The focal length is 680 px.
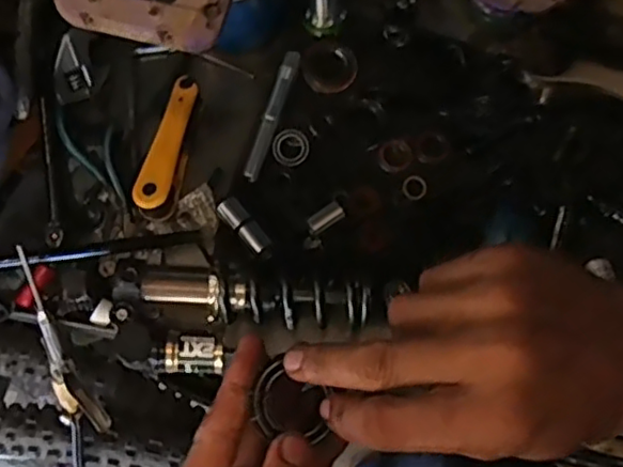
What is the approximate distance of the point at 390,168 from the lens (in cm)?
60.5

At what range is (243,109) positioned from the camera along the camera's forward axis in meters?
0.624

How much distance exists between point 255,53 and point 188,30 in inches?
13.91

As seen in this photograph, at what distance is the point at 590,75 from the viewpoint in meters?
0.592

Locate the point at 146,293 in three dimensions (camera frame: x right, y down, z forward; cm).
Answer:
(-12.7, 4.6, 51.6)

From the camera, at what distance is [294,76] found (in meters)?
0.618

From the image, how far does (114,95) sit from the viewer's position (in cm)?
60.7

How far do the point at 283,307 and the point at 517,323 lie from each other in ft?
0.884

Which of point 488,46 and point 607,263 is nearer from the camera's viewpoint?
point 607,263

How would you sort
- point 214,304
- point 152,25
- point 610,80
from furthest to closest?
point 610,80, point 214,304, point 152,25

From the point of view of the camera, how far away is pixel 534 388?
0.265m

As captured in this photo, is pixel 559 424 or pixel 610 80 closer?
pixel 559 424

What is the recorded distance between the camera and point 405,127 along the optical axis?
0.613m

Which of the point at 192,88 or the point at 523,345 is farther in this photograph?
the point at 192,88

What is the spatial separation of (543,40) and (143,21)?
439 millimetres

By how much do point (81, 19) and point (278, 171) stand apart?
0.303 meters

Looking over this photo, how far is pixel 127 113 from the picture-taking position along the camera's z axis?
60.7 cm

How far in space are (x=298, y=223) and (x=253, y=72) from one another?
0.159m

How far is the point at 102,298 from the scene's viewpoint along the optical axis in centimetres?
54.7

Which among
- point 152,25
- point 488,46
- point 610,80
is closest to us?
point 152,25

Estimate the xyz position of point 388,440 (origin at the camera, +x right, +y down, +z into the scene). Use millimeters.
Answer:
(31, 83, 280)

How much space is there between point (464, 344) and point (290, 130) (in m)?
0.367

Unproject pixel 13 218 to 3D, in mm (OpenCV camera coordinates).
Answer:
(-247, -12, 545)
